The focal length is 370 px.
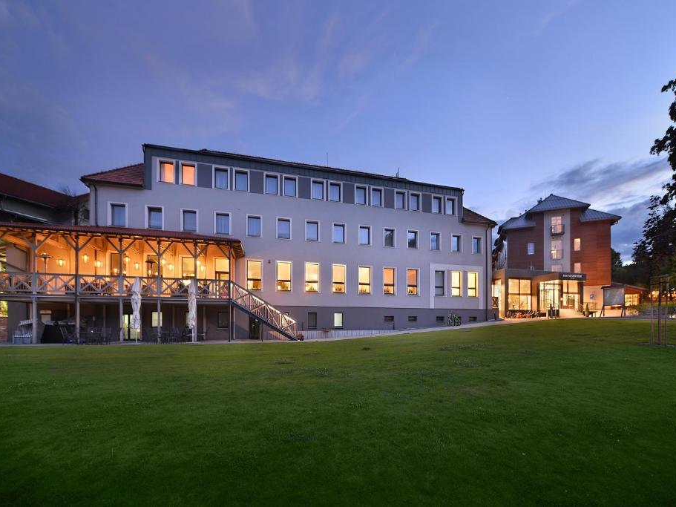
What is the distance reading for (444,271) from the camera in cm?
3144

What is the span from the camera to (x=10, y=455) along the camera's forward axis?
4.42m

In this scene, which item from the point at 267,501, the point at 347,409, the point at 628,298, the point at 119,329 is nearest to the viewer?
the point at 267,501

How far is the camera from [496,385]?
7.57m

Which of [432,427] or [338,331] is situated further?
[338,331]

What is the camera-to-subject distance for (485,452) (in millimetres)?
4598

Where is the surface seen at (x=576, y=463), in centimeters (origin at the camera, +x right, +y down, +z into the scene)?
(289, 254, 442)

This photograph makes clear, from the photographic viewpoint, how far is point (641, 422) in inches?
219

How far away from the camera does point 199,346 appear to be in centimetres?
1761

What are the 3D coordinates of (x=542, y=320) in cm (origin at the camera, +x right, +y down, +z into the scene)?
(1601, 521, 2857)

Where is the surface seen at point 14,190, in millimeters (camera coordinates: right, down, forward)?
(-26092, -5104, 31302)

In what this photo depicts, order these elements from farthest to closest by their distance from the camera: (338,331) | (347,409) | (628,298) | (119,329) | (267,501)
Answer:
1. (628,298)
2. (338,331)
3. (119,329)
4. (347,409)
5. (267,501)

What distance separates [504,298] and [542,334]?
1902 centimetres

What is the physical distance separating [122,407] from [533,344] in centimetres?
1324

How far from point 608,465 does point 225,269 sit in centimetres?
2388

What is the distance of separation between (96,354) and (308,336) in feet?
48.1

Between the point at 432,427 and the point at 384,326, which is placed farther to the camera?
the point at 384,326

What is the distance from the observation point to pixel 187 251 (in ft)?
83.4

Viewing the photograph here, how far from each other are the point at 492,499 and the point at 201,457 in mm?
3188

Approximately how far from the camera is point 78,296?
790 inches

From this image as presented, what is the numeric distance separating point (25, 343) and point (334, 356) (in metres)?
17.3

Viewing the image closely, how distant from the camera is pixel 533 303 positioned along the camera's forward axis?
121ft
